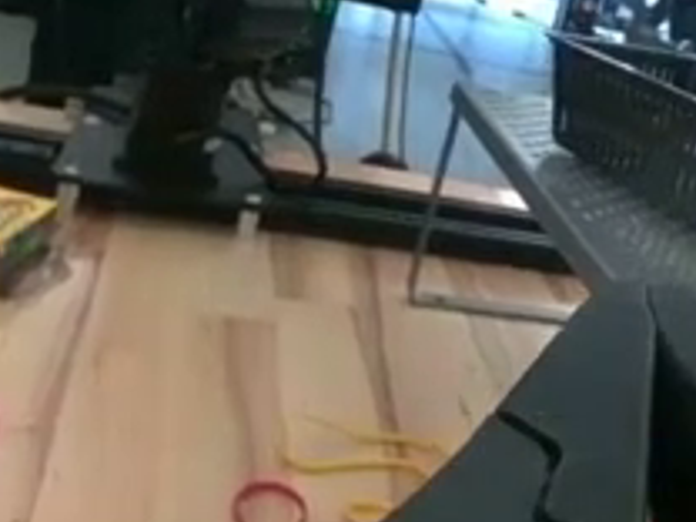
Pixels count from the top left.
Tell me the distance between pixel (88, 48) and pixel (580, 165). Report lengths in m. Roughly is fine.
0.78 m
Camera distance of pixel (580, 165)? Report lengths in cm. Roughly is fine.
50 cm
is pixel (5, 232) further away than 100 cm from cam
no
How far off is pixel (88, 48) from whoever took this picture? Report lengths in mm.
1165 mm
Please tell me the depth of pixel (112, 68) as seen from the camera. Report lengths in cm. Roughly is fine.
118 cm
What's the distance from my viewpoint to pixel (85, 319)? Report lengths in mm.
567 mm
